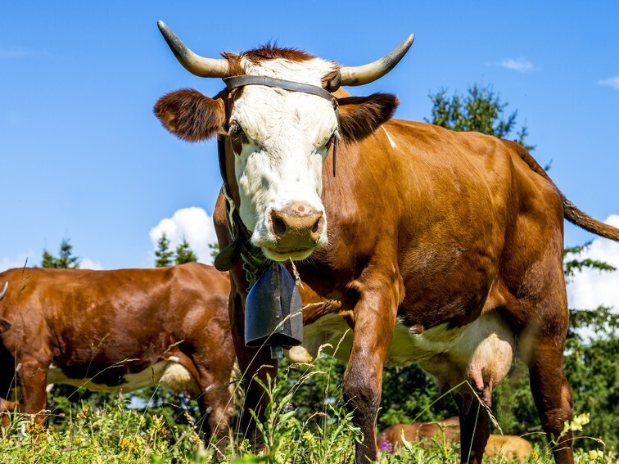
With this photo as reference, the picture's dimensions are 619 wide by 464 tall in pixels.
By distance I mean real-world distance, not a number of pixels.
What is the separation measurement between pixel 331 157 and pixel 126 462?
201cm

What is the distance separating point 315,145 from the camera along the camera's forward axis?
4257 mm

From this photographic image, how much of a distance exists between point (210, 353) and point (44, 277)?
2995 mm

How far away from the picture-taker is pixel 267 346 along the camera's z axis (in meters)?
4.82

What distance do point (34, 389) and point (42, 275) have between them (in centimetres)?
203

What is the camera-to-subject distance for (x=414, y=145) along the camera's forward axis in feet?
18.7

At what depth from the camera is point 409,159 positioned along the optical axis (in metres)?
5.44

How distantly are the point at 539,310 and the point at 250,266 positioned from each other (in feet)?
8.64

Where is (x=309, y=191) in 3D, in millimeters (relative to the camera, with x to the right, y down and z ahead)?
(-2, -192, 3955)

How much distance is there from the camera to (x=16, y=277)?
1238 centimetres

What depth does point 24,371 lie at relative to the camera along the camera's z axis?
11.4 meters

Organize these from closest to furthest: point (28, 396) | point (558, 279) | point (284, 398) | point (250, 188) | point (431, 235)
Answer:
point (284, 398) < point (250, 188) < point (431, 235) < point (558, 279) < point (28, 396)

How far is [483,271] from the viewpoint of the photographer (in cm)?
576

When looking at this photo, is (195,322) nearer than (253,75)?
No

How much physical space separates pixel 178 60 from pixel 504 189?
9.07ft

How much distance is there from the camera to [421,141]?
19.1 ft

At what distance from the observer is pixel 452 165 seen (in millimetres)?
5750

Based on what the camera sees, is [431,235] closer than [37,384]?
Yes

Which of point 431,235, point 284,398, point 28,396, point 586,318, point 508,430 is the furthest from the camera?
point 586,318

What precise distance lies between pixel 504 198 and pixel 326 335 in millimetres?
1839

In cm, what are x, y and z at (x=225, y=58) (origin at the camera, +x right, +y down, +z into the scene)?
(-48, -99, 471)

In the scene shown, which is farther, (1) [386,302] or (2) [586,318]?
(2) [586,318]

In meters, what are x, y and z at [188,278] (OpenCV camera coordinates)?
(-1.80, 0.70, 12.36)
